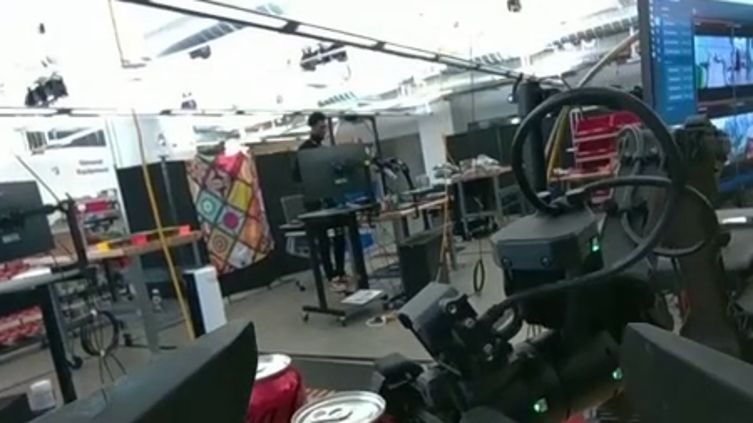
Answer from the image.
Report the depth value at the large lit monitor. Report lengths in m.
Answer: Relative to the camera, the large lit monitor sits at a depth of 1.06 m.
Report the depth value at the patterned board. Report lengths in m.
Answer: Relative to the camera, the patterned board sits at a depth of 5.93 m.
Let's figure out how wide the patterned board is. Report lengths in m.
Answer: The physical width of the patterned board comes out to 0.70 m.
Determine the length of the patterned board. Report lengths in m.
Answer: The length of the patterned board is about 1.27 m.
